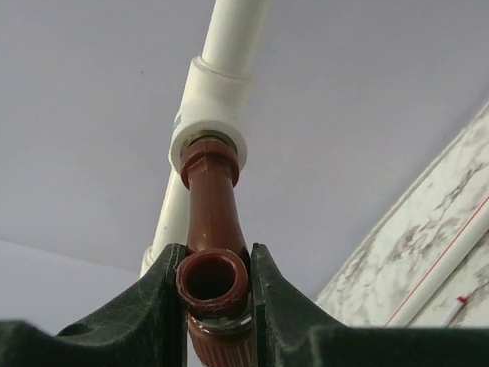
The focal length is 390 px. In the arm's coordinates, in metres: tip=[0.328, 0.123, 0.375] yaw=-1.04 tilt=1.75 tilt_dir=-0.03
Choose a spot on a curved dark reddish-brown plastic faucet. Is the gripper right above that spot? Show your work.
Curved dark reddish-brown plastic faucet: pixel (214, 291)
Spot straight below the gripper: right of the picture
Offset right in the picture ~ 0.001 m
Offset up in the picture ~ -0.030 m
Picture right, in the arm's axes = (cos(yaw), sin(yaw)) = (cos(-1.04), sin(-1.04)) = (0.506, -0.862)
Picture up, in the arm's axes = (-sin(yaw), cos(yaw)) = (0.862, 0.506)
Move = offset right * picture right + offset up * picture up = 0.001 * (0.506, -0.862) + (-0.030) * (0.862, 0.506) = (-0.025, -0.016) m
Goal = tip + move = (0.328, 0.123) + (-0.025, -0.016) = (0.303, 0.107) m
Length of the move = sqrt((-0.025)**2 + (-0.016)**2) = 0.030 m
Lined up (within 0.02 m)? 0.030 >= 0.02, so no
